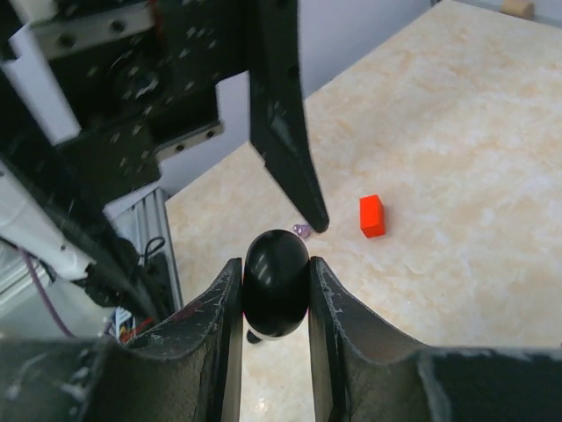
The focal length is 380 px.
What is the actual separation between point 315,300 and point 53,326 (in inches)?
31.04

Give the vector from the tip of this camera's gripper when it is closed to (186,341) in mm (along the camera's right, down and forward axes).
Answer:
(-17, 3, -78)

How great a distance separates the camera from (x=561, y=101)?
0.473 metres

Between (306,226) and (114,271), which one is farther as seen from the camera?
(306,226)

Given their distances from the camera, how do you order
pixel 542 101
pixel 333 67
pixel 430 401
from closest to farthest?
pixel 430 401 → pixel 542 101 → pixel 333 67

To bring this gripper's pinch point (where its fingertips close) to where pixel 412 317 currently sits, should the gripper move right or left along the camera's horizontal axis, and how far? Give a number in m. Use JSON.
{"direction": "right", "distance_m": 0.143}

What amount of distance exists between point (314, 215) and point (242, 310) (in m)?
0.101

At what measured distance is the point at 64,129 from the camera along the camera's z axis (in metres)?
0.716

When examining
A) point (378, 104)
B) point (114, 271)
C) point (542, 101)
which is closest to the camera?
point (114, 271)

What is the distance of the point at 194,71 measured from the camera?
0.174 meters

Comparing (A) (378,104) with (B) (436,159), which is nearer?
(B) (436,159)

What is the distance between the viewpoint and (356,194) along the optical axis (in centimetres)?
55.2

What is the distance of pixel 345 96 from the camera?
28.07 inches

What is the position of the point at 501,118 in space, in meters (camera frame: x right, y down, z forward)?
(0.299, -0.125, 0.504)

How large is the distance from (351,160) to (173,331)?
1.805ft

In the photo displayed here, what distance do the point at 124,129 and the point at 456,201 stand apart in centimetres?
40.9

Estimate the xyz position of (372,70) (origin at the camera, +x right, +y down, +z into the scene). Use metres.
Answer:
(0.175, -0.267, 0.719)

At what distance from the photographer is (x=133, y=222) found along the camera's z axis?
0.817m

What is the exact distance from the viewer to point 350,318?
86 millimetres

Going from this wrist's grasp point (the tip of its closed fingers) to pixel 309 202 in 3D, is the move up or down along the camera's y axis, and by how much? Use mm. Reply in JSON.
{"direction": "up", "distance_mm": 26}

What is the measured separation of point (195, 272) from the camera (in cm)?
62.9

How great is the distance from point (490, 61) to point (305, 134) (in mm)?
535

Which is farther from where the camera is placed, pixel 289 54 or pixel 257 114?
pixel 257 114

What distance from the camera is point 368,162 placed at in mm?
580

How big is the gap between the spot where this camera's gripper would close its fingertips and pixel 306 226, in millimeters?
408

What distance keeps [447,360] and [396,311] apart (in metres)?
0.416

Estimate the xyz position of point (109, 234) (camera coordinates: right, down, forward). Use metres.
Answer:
(-0.069, 0.009, 0.155)
